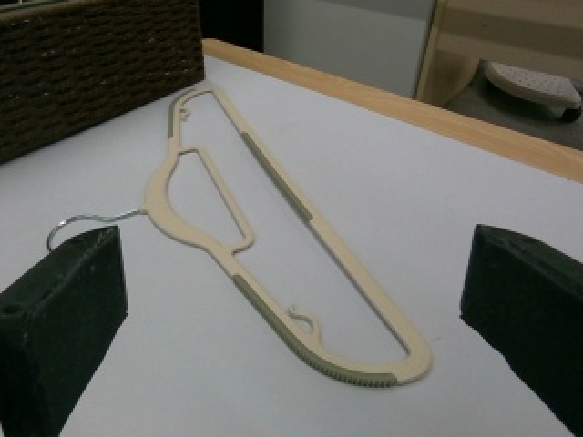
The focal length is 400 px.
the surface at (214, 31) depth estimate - 137.8 centimeters
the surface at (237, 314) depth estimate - 25.3 centimeters
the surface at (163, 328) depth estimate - 24.4 centimeters
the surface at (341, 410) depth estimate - 21.1 centimeters
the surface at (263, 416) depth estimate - 20.7 centimeters
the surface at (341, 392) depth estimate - 21.8 centimeters
